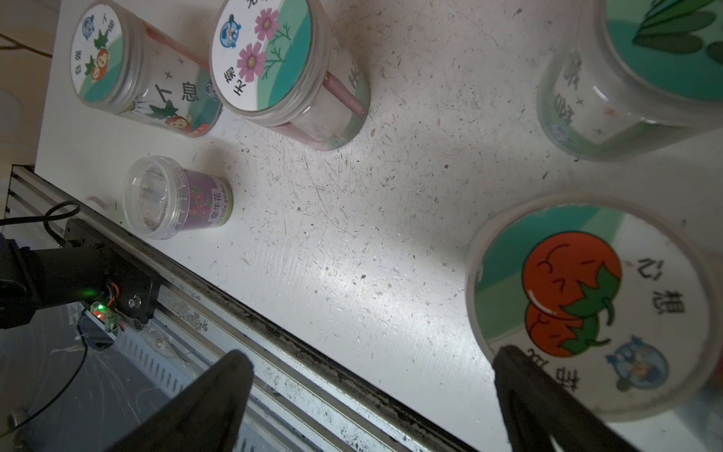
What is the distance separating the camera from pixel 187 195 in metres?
0.220

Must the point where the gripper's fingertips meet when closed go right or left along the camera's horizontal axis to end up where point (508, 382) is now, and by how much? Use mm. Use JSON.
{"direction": "right", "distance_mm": 48}

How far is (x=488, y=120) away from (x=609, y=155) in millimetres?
75

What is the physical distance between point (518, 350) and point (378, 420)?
0.594 feet

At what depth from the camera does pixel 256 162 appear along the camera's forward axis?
264 millimetres

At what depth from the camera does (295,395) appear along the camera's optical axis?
0.808 ft

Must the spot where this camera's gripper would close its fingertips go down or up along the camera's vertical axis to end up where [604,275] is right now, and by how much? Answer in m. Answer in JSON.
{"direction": "up", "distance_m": 0.031}

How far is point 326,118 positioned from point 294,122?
0.082 ft

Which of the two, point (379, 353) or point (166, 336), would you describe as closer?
point (379, 353)

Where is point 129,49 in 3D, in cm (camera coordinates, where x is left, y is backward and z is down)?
(19.0, -20.1, -12.8)

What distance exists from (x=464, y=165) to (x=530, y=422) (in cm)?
15.5

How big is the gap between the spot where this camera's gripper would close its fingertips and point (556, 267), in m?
0.083

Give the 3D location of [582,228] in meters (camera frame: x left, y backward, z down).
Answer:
(-0.085, -0.100, 0.003)

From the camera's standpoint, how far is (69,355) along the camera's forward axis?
37.4cm

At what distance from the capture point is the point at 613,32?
98mm

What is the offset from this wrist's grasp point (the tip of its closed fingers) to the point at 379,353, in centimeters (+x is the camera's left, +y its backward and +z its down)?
(-1.0, -12.4, 5.6)

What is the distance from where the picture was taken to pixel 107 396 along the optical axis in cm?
34.5

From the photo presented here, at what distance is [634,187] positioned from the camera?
162mm

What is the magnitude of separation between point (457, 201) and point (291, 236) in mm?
156

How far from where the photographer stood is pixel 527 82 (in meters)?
0.182

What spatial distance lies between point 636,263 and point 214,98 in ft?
1.141

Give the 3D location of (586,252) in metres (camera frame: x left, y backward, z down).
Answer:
(-0.086, -0.099, 0.011)

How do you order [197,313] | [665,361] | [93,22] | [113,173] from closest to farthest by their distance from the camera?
[665,361], [93,22], [197,313], [113,173]

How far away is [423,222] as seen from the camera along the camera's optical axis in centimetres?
20.6

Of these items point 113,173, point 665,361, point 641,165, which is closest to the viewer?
point 665,361

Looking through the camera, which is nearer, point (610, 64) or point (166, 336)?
point (610, 64)

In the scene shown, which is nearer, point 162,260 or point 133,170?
point 133,170
